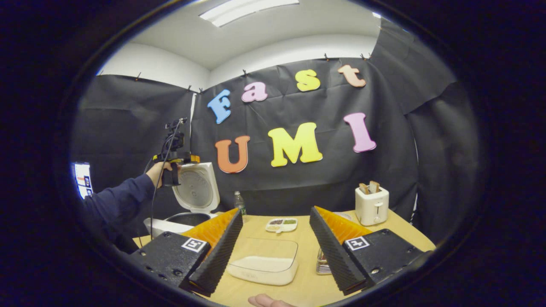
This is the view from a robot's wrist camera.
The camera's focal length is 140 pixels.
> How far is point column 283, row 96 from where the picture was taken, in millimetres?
It's roughly 1017 millimetres from the lens.
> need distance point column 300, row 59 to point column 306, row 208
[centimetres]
Just about 166.3 centimetres.
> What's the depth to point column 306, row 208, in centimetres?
Depth: 83.3 centimetres.
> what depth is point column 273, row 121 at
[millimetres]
It's 1016 millimetres away.
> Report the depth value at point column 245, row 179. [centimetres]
Close to 97.9 centimetres.
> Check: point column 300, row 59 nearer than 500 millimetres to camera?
No.
